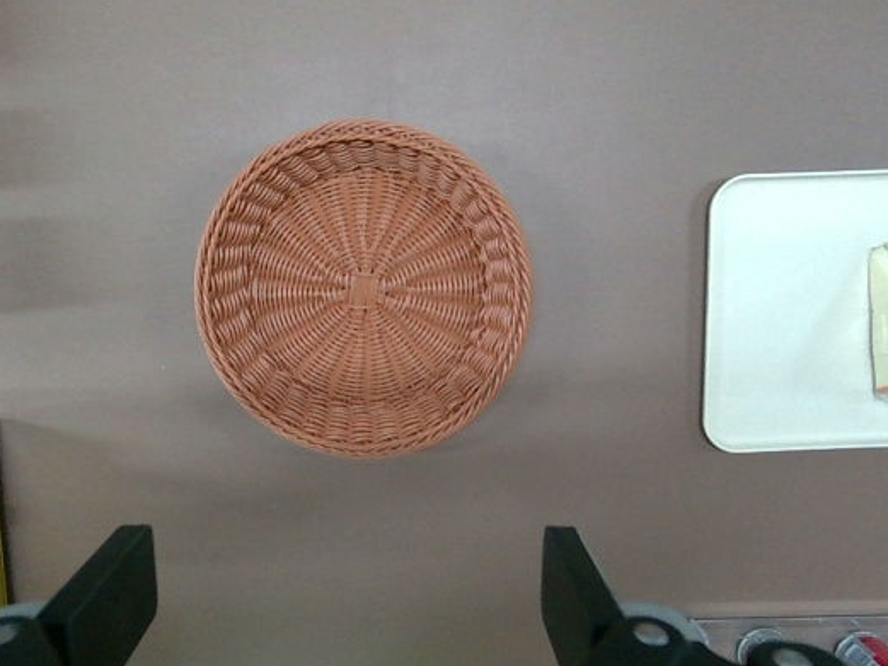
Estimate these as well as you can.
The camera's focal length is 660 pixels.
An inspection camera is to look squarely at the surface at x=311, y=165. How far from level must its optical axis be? 33°.
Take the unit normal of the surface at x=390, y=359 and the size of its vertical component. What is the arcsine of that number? 85°.
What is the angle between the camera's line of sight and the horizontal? 81°.
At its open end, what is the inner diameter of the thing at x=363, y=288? 11 in.
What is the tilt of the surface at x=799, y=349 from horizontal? 0°.
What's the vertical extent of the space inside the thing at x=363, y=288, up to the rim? 2 in.
